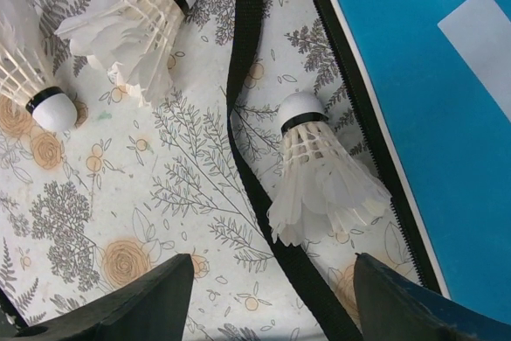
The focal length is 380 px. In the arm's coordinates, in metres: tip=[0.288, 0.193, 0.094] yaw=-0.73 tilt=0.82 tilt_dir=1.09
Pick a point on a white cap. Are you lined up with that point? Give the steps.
White cap: pixel (55, 113)
Where the gripper would land if lowered straight down: (309, 232)
Error right in the image ≈ -0.168 m
Error up in the image ≈ 0.077 m
Image right, in the arm's axes = (cos(yaw), sin(yaw)) = (cos(-0.73), sin(-0.73)) = (0.745, -0.667)
Image up, in the arm's axes = (-sin(yaw), cos(yaw)) = (0.667, 0.745)
Move = error right × image right + error up × image up = -0.168 × (0.745, -0.667) + 0.077 × (0.667, 0.745) = (-0.074, 0.169) m
Goal = tip + move = (0.288, 0.193) + (-0.074, 0.169) = (0.214, 0.362) m
Length of the move = √((-0.074)² + 0.169²) = 0.184 m
Lined up (within 0.02 m)? 0.184 ≥ 0.02, so no
